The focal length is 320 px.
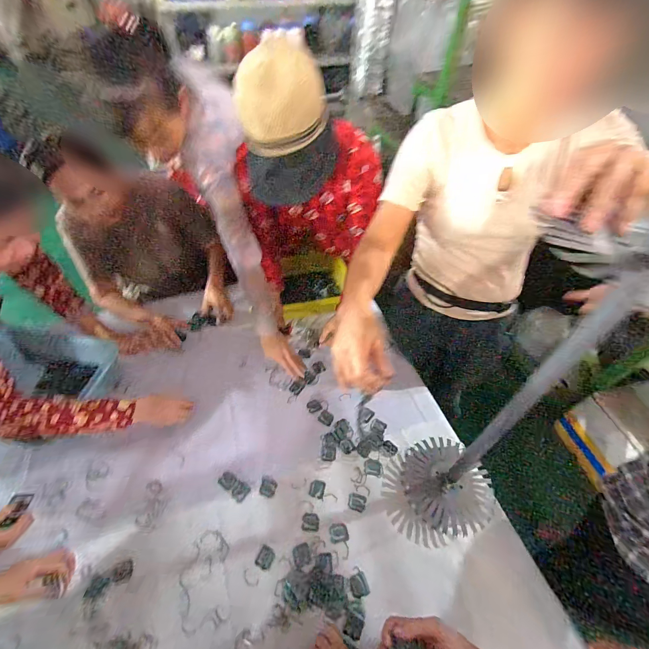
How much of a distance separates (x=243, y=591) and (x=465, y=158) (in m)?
0.96

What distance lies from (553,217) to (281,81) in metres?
0.50

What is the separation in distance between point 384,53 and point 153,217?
6.905 ft

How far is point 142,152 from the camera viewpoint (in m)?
1.11

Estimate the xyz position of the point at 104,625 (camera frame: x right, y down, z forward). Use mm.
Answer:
(-425, 580, 610)

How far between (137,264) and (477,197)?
46.09 inches

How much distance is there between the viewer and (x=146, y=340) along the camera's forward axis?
949 millimetres

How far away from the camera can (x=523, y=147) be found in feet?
1.79

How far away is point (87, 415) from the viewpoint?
69.9 cm

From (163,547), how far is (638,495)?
95.9 centimetres

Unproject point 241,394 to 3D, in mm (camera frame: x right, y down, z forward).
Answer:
(-237, 199, 904)

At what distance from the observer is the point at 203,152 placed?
79.2 centimetres

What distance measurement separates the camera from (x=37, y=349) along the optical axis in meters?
0.96

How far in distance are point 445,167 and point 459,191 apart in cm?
5.5

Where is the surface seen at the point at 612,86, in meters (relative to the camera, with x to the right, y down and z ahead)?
(0.419, -0.347, 0.461)

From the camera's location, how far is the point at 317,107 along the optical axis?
0.61m

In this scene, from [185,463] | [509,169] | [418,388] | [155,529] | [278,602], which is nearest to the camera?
[509,169]

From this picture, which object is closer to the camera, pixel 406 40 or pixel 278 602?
pixel 278 602

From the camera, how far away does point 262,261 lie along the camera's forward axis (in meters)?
0.93

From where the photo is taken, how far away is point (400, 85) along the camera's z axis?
2316 millimetres

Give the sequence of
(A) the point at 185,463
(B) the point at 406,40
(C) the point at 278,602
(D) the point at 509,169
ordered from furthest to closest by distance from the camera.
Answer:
1. (B) the point at 406,40
2. (A) the point at 185,463
3. (C) the point at 278,602
4. (D) the point at 509,169

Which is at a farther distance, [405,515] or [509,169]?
[405,515]

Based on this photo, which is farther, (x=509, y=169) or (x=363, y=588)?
(x=363, y=588)
